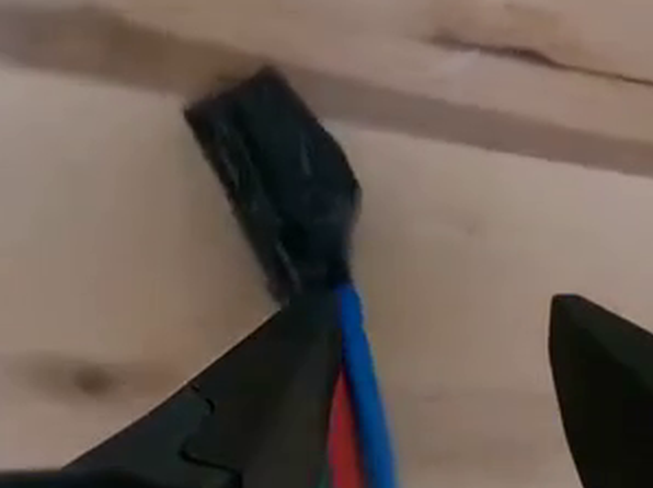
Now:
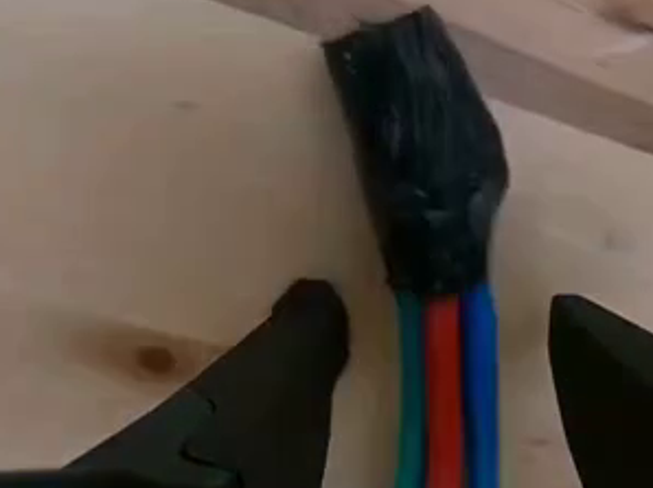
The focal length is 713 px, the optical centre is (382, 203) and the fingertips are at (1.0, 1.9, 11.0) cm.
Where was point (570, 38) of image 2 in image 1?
[403, 64]
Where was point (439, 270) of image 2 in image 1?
[312, 270]
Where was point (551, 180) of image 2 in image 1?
[402, 184]
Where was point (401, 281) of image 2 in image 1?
[283, 282]
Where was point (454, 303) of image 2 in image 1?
[330, 294]
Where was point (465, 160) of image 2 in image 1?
[319, 178]
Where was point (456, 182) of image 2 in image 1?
[314, 197]
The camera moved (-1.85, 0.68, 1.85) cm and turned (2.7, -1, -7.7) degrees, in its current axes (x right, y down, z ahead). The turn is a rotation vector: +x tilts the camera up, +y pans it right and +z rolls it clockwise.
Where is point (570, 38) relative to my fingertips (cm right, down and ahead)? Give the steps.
Same point in image 1: (403, 64)
Lens distortion: small
Corrected for the turn = (403, 64) rotated by (-2.7, 1, 7.7) degrees = (431, 103)
Disparity in x = 431 - 570 = -139 px
Pixels from centre = 431 - 382 = 49 px
Depth = (focal length · move right - pixels from centre · move ahead) / disparity = (713 · (-1.85) - 49 · 1.85) / (-139) = (-1319.05 - 90.65) / (-139) = -1409.7 / (-139) = 10.1 cm
Right of the camera = (x - centre x) · depth / focal length = (570 - 382) · 10.1 / 713 = 2.7 cm
Down from the camera = (y - centre y) · depth / focal length = (38 - 203) · 10.1 / 713 = -2.3 cm
From the fingertips = (right, down, depth) - fingertips = (2.7, -2.3, 10.1) - (1.0, 1.9, 11.0) = (1.7, -4.2, -0.9) cm
Would closing now pinch that exact spot? no
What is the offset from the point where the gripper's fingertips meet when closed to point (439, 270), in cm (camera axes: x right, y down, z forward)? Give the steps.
Same point in image 1: (312, 270)
Lens distortion: small
Corrected for the turn = (312, 270) rotated by (-2.7, 1, 7.7) degrees = (314, 295)
Disparity in x = 314 - 439 = -125 px
Pixels from centre = 314 - 382 = -68 px
Depth = (focal length · move right - pixels from centre · move ahead) / disparity = (713 · (-1.85) - (-68) · 1.85) / (-125) = (-1319.05 - (-125.8)) / (-125) = -1193.25 / (-125) = 9.5 cm
Right of the camera = (x - centre x) · depth / focal length = (439 - 382) · 9.5 / 713 = 0.8 cm
Down from the camera = (y - centre y) · depth / focal length = (270 - 203) · 9.5 / 713 = 0.9 cm
From the fingertips = (right, down, depth) - fingertips = (0.8, 0.9, 9.5) - (1.0, 1.9, 11.0) = (-0.2, -1.0, -1.5) cm
Would closing now pinch that exact spot? maybe
